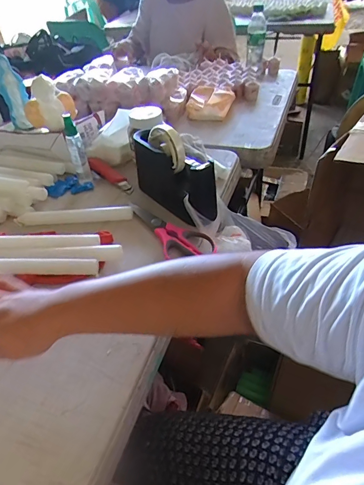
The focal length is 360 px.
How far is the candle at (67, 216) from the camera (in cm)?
61.6
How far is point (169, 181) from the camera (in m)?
0.570
